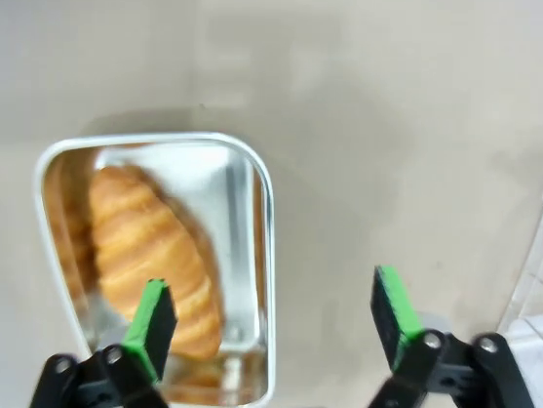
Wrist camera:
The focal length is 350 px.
Depth reading at the point at (454, 387)? Answer in cm. Digits only.
8.6

depth from camera for the point at (335, 151)
Answer in cm. Digits only.
20.0

Give me the depth of the point at (199, 165). Answer in cm. Digits only.
20.0

In this image, is the point at (308, 230) over 50 cm away from the camera? Reply YES or NO.
NO

Depth to the point at (33, 97), please. Answer in cm. Digits only.
18.6

